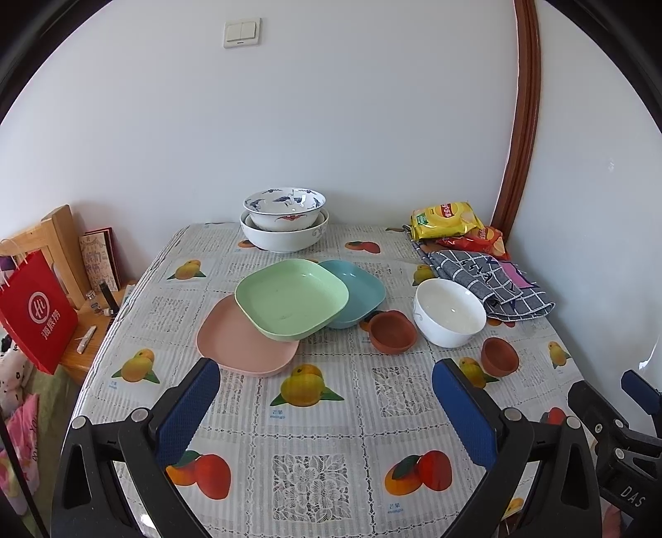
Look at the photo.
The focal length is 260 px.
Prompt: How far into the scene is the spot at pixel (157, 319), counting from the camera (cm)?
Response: 35.5 cm

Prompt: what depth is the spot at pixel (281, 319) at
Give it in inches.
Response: 13.5 in

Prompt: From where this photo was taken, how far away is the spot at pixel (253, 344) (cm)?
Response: 33.4 cm

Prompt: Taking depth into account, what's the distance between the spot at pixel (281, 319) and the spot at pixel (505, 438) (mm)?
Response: 310 mm

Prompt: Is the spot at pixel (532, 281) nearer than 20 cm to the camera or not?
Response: No

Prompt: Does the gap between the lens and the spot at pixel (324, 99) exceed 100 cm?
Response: No

